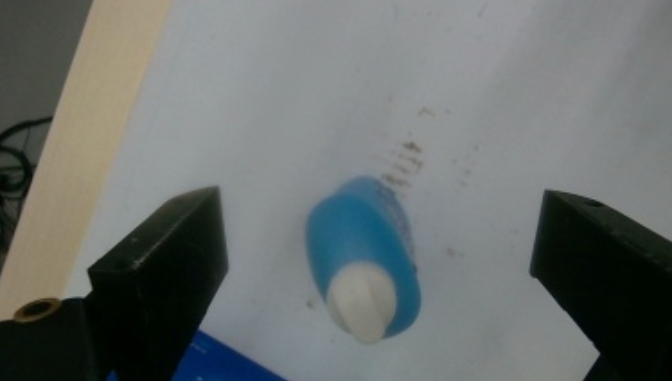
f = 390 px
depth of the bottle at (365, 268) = 183mm
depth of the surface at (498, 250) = 352mm
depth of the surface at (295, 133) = 368mm
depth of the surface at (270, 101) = 368mm
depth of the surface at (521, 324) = 355mm
